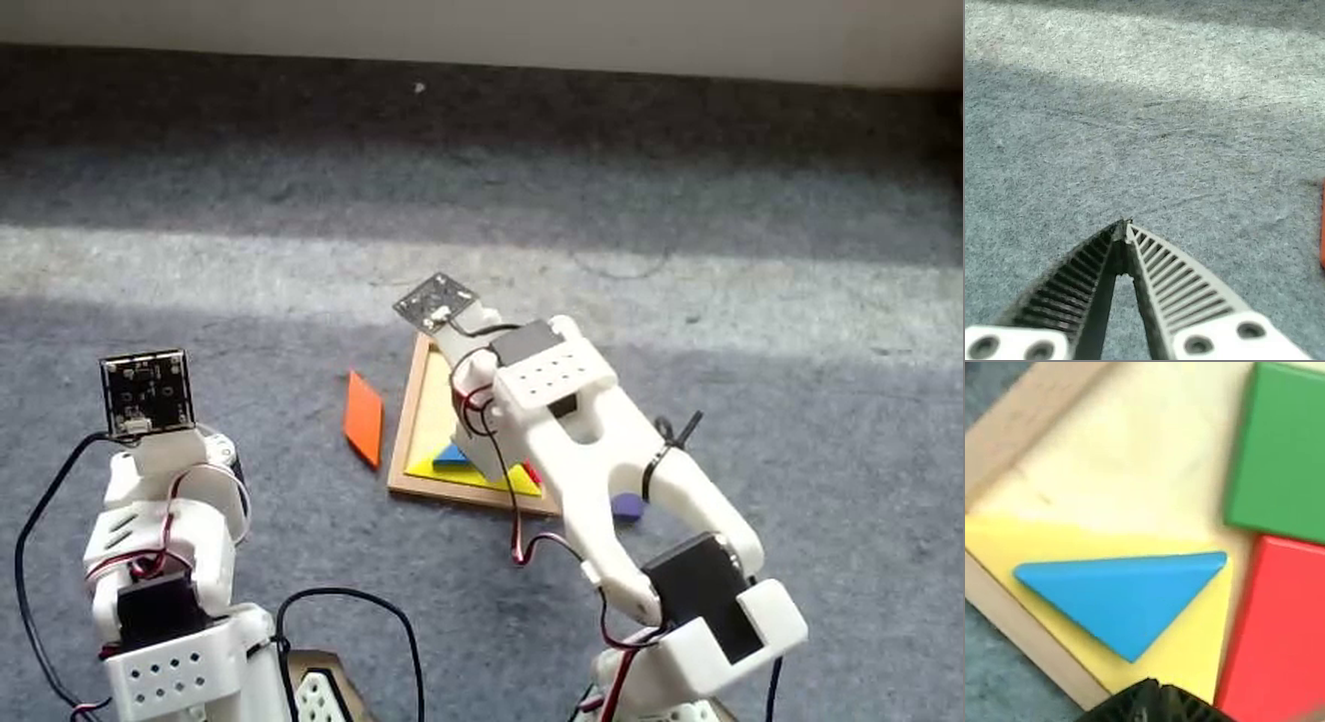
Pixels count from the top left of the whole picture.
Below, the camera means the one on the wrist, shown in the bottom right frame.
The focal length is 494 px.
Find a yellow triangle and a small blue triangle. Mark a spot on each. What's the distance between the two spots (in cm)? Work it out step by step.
Yellow triangle: at (1193, 640), depth ≈ 12.4 cm
Small blue triangle: at (1122, 596), depth ≈ 11.4 cm
Offset in the image plane ≈ 2.0 cm
Depth offset = 12.4 - 11.4 = 1.0 cm
Distance = sqrt(offset in the image plane^2 + depth offset^2) = sqrt(2.0^2 + 1.0^2) = 2.2 cm
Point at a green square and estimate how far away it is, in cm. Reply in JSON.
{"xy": [1319, 453], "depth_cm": 10.5}
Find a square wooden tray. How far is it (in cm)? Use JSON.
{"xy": [997, 436], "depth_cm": 10.8}
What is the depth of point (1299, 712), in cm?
13.2
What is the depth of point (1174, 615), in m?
0.12
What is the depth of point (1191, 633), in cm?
12.3
